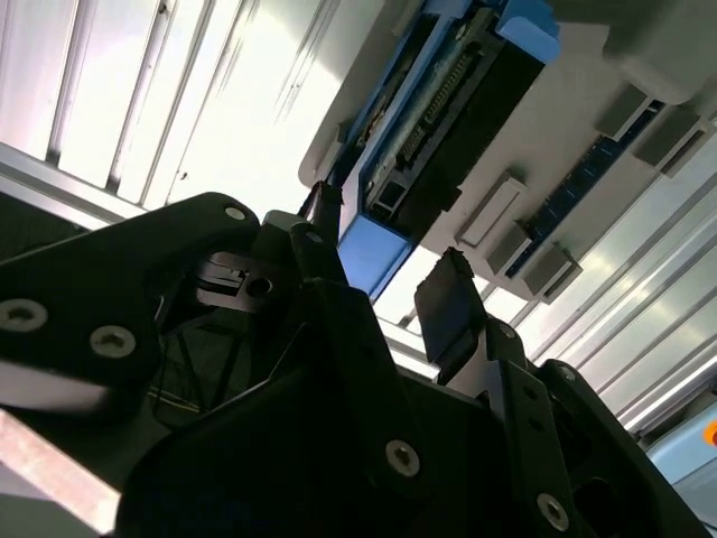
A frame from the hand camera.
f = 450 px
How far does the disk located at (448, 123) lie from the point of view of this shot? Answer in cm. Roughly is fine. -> roughly 13 centimetres
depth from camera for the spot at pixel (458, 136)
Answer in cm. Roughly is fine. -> roughly 13 centimetres
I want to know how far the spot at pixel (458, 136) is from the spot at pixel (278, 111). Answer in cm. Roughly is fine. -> roughly 18 centimetres
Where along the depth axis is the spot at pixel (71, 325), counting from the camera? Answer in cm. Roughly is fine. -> roughly 6 centimetres
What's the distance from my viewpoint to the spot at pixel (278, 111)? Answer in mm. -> roughly 282 millimetres
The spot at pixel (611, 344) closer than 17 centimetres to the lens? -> nope
